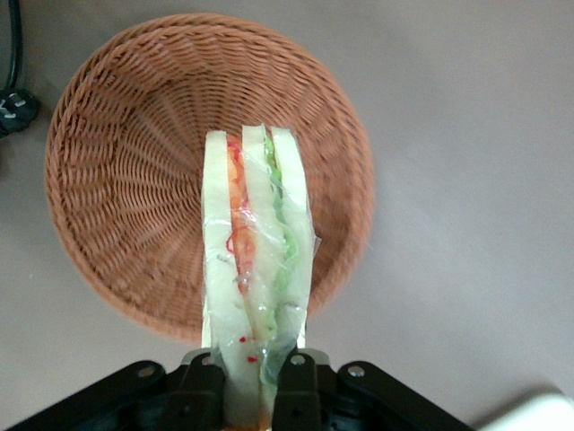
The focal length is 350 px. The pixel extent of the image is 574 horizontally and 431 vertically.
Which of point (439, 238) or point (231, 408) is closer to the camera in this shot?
point (231, 408)

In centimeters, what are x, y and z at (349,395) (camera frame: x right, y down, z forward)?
(1.8, 5.2, 10.4)

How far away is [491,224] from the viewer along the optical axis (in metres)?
0.347

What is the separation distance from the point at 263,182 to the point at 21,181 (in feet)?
1.194

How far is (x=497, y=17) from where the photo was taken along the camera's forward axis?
0.304 metres

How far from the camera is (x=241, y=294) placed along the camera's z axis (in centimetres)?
12.5

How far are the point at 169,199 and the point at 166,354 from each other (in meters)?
0.191

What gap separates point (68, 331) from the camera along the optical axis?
412mm

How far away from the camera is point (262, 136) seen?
0.147 meters

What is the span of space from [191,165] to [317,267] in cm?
15.6

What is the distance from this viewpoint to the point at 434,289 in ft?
1.206

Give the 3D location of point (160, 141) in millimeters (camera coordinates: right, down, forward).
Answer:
(-124, -76, 336)

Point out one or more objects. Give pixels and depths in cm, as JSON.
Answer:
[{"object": "round reddish-brown wicker basket", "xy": [126, 180], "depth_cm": 34.9}, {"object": "sandwich", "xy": [255, 243], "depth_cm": 13.1}]

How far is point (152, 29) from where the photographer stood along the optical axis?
27.9 cm

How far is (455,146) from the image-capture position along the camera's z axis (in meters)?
0.332

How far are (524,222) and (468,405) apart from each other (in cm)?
21.9

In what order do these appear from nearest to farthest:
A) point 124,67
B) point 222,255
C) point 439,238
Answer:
point 222,255, point 124,67, point 439,238

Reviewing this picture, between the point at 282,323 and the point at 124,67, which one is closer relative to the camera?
the point at 282,323
